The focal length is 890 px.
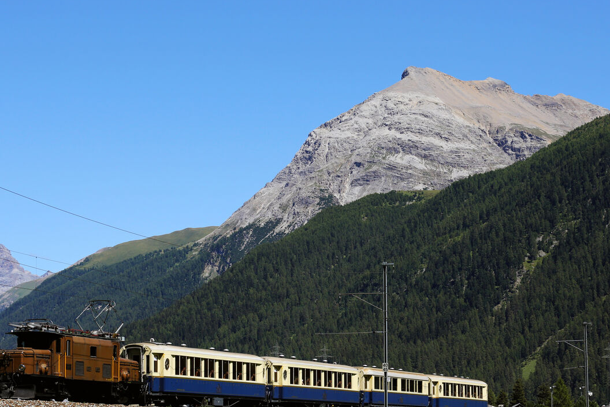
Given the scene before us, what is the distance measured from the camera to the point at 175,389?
5636cm

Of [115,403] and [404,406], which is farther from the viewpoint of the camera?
[404,406]

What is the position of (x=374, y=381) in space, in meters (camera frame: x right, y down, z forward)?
(5.91, 15.23, 76.25)

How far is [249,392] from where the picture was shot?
61629 millimetres

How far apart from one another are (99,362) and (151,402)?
477 centimetres

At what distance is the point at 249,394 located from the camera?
61.6 metres

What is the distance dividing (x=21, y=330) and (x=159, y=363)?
932 centimetres

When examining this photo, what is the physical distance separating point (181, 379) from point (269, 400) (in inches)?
371

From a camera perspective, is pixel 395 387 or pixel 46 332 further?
pixel 395 387

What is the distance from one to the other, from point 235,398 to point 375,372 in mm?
19687

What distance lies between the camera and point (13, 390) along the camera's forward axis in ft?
161

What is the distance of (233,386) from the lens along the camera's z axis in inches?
2370

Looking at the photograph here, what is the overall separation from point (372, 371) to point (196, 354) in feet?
78.1

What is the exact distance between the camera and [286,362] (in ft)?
217

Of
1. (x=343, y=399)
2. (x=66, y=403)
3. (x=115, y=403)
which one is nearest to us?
(x=66, y=403)

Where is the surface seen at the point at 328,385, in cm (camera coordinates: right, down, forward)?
(185, 1435, 7028)

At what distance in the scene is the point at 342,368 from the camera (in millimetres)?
72524

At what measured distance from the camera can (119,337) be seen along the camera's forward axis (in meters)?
54.6

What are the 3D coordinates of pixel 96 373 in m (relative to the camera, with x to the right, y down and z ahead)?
(-12.20, 9.92, 52.35)

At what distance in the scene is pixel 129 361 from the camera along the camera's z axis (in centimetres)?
5464

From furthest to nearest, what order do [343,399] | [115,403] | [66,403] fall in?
[343,399] → [115,403] → [66,403]

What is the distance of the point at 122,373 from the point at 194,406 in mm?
6941
